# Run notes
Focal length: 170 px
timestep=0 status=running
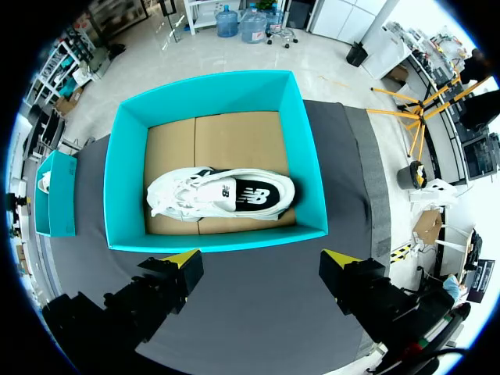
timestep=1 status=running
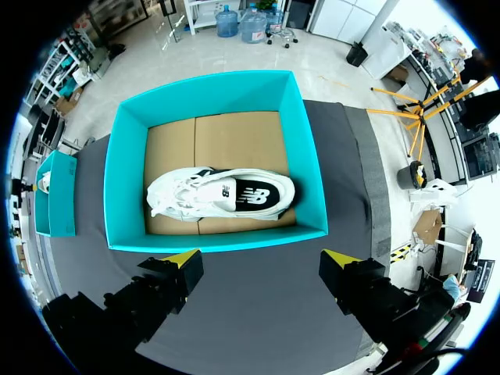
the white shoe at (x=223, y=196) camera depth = 25.3 cm.
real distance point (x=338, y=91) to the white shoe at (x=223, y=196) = 171.4 cm.
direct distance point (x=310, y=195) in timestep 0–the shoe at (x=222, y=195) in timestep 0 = 14.2 cm.
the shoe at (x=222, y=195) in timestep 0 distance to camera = 25.4 cm.
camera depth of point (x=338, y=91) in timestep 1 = 132.3 cm.
